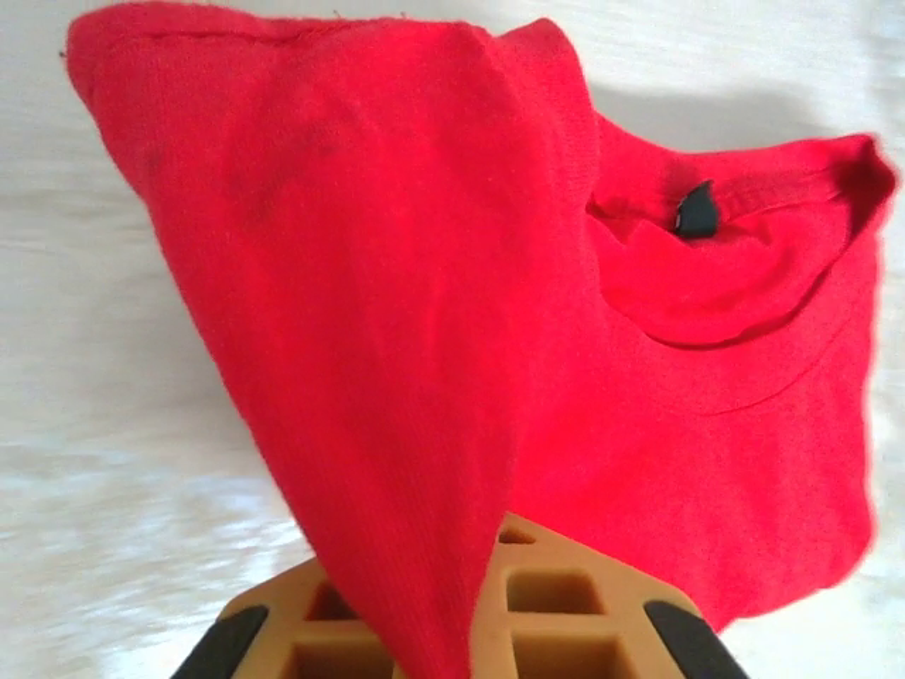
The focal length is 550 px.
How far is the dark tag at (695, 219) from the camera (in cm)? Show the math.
Actual size ≈ 1.7 cm
Edges: (695, 187), (695, 239)
Size in the image = 239 - 187 = 52 px
Distance from the camera = focal length × actual size / size in the image = 550 × 1.7 / 52 = 18.0 cm
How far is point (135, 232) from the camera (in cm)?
15.8
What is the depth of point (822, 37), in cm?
22.4
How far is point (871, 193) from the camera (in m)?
0.202
